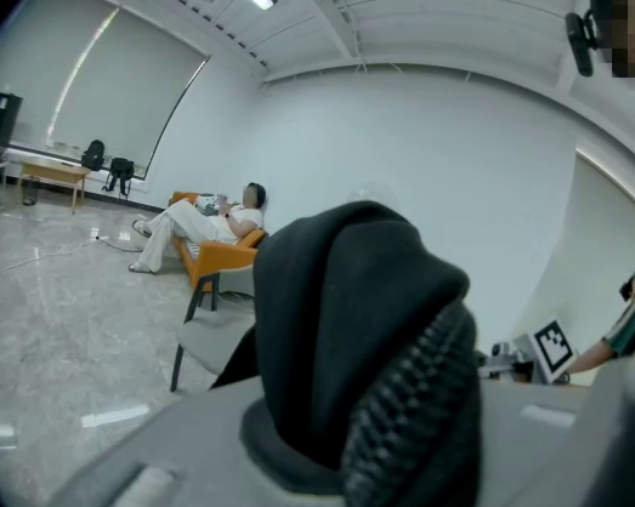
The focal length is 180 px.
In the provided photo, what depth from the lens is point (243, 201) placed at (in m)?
1.838

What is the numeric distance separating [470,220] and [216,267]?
5.730 ft

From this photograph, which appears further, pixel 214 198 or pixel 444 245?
pixel 214 198

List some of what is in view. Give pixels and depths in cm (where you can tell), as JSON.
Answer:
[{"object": "black padded mesh strap", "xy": [415, 427]}, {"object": "chair", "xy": [205, 339], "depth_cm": 61.4}, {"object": "orange seat", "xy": [213, 256], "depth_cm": 125.4}]

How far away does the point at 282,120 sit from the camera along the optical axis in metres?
2.075

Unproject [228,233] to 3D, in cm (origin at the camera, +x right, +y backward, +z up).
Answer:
(-81.6, -164.1, 19.0)

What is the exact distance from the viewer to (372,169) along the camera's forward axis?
1.303 meters

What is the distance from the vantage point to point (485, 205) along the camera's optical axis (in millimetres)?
836

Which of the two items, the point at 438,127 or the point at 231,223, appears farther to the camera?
the point at 231,223

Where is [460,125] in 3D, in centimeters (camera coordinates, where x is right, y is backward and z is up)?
(98.6, -94.1, 96.1)

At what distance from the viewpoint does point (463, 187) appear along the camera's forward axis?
0.922m

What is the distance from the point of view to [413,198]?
1098mm

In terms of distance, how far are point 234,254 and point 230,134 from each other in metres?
2.388

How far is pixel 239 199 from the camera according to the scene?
88.79 inches

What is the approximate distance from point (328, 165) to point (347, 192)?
361 mm

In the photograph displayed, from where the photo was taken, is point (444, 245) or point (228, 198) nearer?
point (444, 245)

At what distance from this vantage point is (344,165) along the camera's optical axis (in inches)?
57.17

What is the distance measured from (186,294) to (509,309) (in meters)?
2.308
